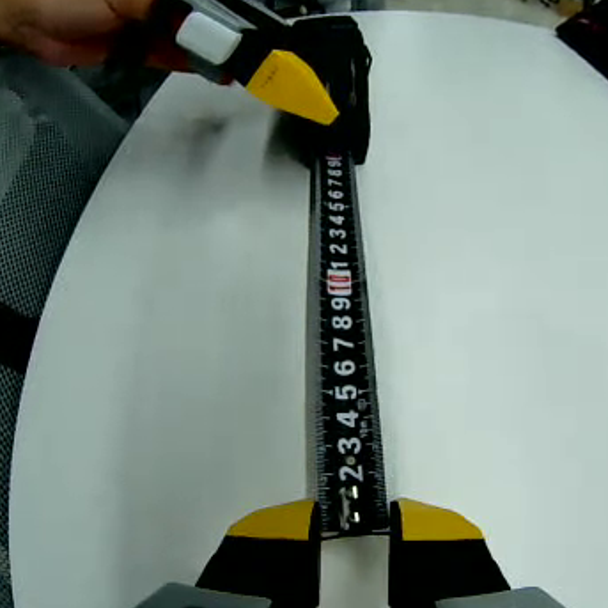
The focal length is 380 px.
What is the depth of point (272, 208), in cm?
19.8
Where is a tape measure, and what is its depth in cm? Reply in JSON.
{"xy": [348, 435], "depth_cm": 11.9}
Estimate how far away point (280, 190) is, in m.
0.20
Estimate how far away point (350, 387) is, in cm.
12.7
